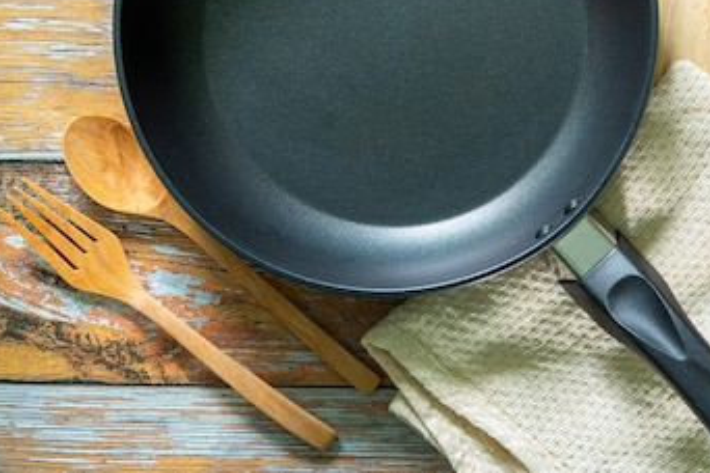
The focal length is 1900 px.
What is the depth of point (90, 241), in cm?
99.7
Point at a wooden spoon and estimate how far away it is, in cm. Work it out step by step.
Position in the image: (146, 196)
Edge pixels: (67, 129), (374, 386)
Size in pixels = √((374 - 67)² + (386 - 129)²) = 400 px
Real size ≈ 21.0 cm
Depth = focal length · real size / size in pixels = 1900 · 21.0 / 400 = 99.8 cm
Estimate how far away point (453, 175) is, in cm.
100.7
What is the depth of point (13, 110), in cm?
102.0
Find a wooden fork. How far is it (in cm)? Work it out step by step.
Position in the image: (119, 283)
Edge pixels: (11, 196), (326, 444)
Size in pixels = √((326 - 11)² + (444 - 196)²) = 401 px
Real size ≈ 21.1 cm
Depth = focal length · real size / size in pixels = 1900 · 21.1 / 401 = 100.0 cm
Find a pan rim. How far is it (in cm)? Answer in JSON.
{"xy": [557, 216], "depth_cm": 99.6}
